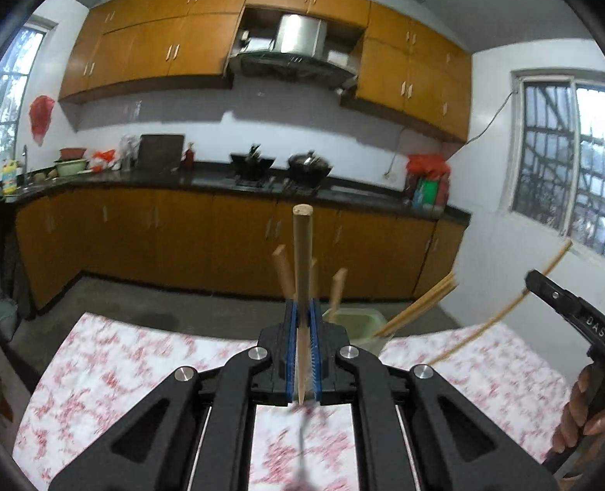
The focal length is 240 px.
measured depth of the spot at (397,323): 11 inches
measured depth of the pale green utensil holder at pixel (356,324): 14 inches
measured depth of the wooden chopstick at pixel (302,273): 4 inches
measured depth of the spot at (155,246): 53 inches
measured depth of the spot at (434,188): 74 inches
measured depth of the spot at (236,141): 68 inches
